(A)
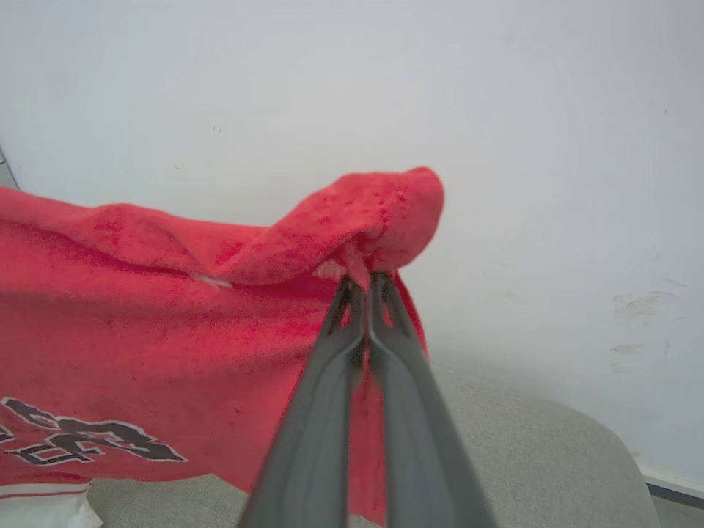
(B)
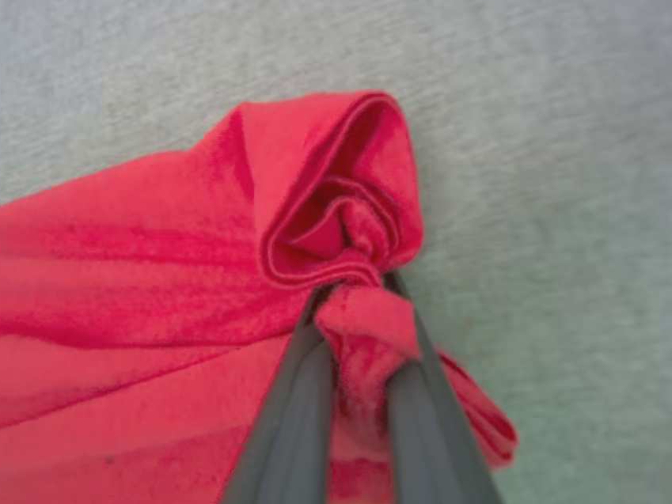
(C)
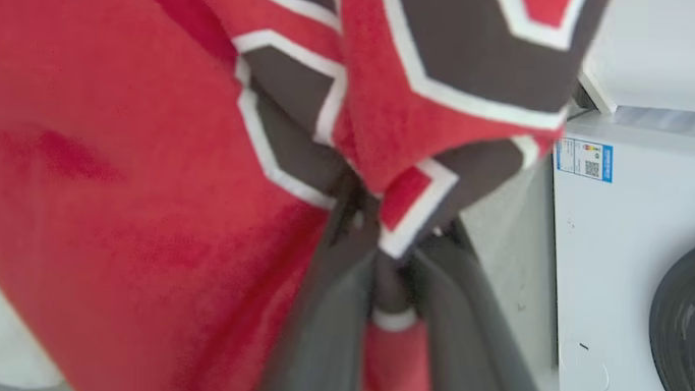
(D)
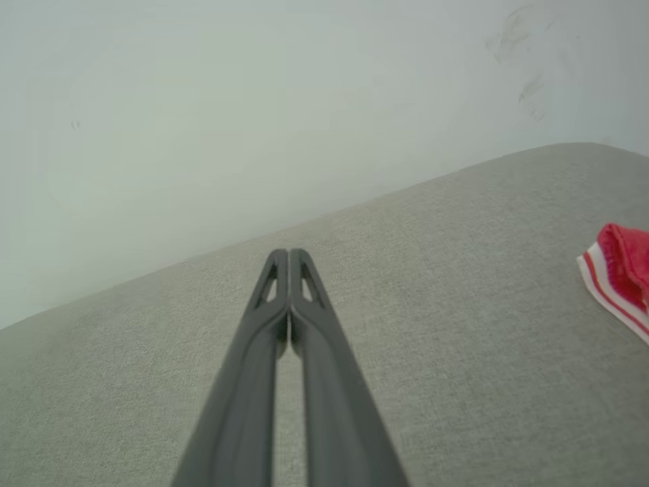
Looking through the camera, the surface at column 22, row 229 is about 640 mm away.
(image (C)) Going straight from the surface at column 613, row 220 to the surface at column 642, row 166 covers 132 mm.
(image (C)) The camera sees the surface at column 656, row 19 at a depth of 657 mm.
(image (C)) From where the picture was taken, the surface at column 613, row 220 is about 896 mm away.
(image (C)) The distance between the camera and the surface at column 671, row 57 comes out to 711 mm.
